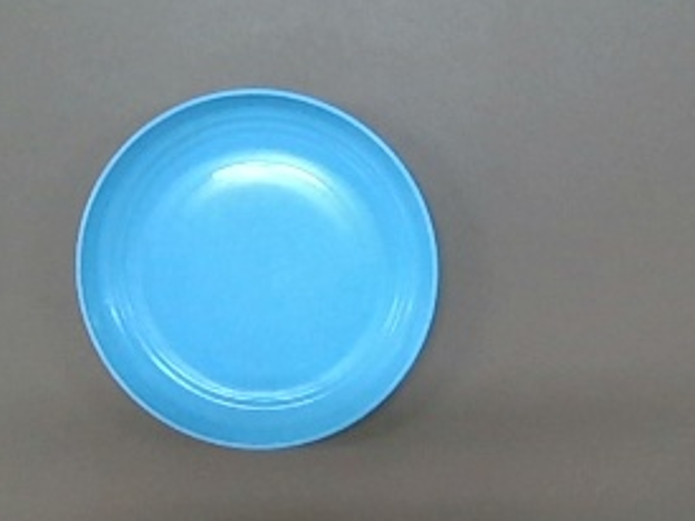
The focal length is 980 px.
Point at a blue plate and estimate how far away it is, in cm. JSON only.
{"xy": [256, 269], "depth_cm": 55.3}
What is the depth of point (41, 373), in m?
0.567
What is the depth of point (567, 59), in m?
0.544
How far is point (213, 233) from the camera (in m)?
0.550
